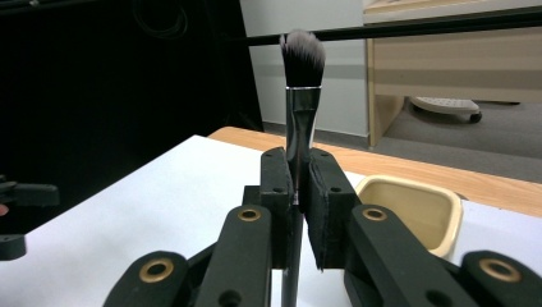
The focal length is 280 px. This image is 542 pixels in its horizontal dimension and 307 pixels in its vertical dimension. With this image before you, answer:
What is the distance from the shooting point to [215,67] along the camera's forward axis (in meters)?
1.581

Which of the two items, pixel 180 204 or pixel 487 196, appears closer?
pixel 487 196

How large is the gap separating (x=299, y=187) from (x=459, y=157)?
1590 mm

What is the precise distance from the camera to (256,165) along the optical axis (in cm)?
52.3

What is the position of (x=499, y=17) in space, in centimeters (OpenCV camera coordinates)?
(63.7, -37.8, 76.9)

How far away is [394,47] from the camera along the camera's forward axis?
4.184 ft

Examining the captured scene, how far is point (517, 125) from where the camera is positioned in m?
1.512

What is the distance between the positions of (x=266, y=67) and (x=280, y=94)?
0.188 metres

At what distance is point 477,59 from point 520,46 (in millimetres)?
130

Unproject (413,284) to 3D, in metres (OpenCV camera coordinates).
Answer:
(0.025, 0.023, 0.049)

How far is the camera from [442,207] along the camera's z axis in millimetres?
232

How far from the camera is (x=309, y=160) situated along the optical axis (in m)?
0.096

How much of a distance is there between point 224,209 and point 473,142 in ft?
5.066

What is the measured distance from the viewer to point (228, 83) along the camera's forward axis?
1615 millimetres

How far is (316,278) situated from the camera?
30.0 cm

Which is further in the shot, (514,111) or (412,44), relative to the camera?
(514,111)

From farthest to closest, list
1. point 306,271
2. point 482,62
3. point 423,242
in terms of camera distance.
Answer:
1. point 482,62
2. point 306,271
3. point 423,242

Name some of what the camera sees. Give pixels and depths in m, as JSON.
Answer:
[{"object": "makeup brush", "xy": [301, 96], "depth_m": 0.087}]
